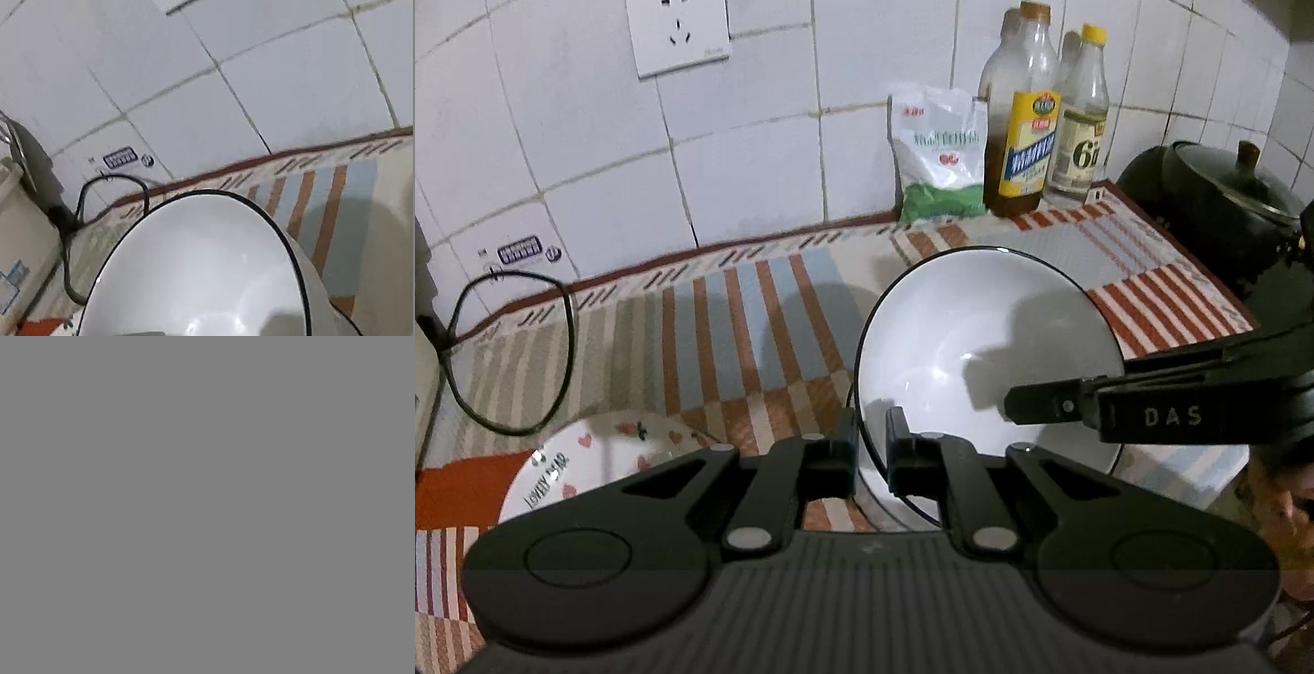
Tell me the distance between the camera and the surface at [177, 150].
roughly 57 centimetres
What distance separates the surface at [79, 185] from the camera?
roughly 70 centimetres
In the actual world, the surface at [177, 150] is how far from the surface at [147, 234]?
roughly 40 centimetres
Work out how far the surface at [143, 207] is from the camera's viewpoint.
roughly 61 centimetres
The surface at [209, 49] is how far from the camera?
roughly 46 centimetres
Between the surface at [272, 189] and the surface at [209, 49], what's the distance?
roughly 17 centimetres
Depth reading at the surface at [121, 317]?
roughly 17 centimetres
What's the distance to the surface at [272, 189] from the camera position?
roughly 45 centimetres
